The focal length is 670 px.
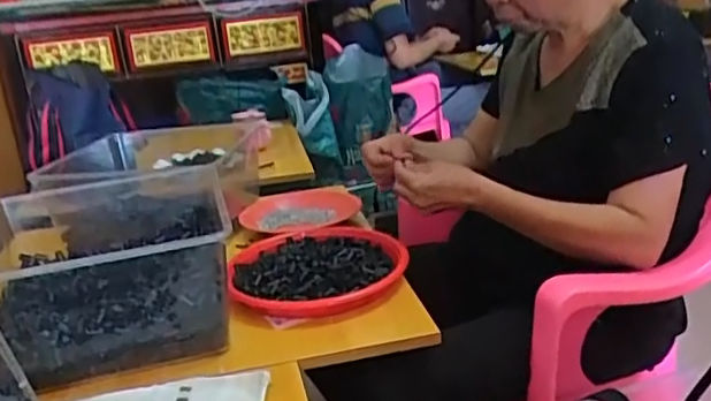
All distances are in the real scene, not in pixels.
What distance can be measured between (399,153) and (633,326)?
393 mm

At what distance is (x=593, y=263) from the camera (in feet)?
2.853

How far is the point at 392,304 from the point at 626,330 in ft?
1.085

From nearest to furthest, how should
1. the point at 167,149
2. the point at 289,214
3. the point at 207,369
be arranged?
the point at 207,369 → the point at 289,214 → the point at 167,149

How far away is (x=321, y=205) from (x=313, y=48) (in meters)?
1.243

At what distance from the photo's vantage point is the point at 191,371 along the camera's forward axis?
712mm

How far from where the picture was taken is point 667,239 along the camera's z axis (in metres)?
0.853

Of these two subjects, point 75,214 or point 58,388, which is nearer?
point 58,388

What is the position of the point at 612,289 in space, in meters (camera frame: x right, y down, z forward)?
(0.316, 0.110, 0.827)

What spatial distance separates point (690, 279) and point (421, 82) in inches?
71.15

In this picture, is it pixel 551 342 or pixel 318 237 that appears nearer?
pixel 551 342

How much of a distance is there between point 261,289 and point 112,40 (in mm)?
1422

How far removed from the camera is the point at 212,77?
7.445 feet

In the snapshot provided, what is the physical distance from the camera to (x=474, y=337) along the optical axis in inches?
33.29

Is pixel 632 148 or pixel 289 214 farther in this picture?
pixel 289 214

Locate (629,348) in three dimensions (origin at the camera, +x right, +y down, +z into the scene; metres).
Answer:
(0.369, 0.199, 0.903)

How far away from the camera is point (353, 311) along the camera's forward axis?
784 millimetres

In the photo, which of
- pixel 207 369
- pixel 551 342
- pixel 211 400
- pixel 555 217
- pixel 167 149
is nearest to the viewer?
pixel 211 400

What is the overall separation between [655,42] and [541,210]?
0.821 ft

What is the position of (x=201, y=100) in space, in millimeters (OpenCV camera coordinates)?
(-511, -331, 2237)

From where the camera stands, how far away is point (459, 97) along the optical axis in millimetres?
2496

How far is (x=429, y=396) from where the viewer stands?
79.9 cm

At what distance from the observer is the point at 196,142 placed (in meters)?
1.473
